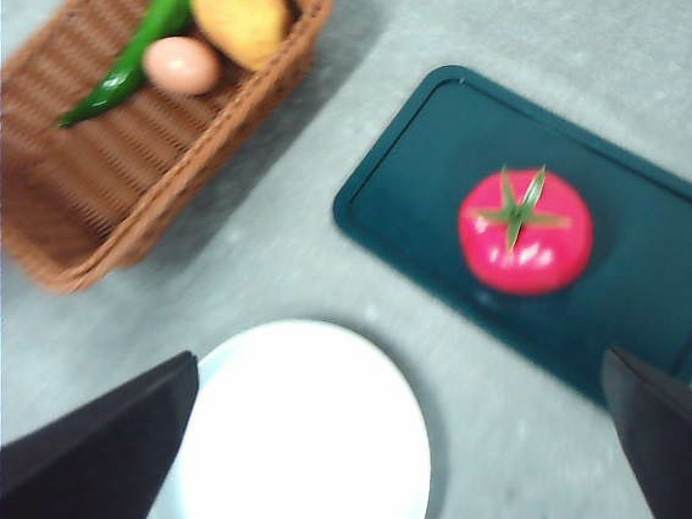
The pale peach-pink fruit near [181, 64]: how wide?
[a] 13.6cm [b] 5.7cm [c] 3.6cm [d] 8.8cm
Answer:
[b]
How far from the camera would you say the orange-yellow fruit near [238, 11] is?
[a] 17.7cm [b] 39.0cm
Answer:
[b]
Of the dark green tray and the long green pepper, which one is farther from the camera?
[a] the long green pepper [b] the dark green tray
Answer:
[a]
how far the long green pepper near [136, 47] from the pale peach-pink fruit near [181, 64]
[a] 2.3cm [b] 5.1cm
Answer:
[b]
Guess how far the pale peach-pink fruit near [181, 64] is from the lens.
[a] 22.9cm [b] 73.1cm [c] 40.9cm
Answer:
[c]
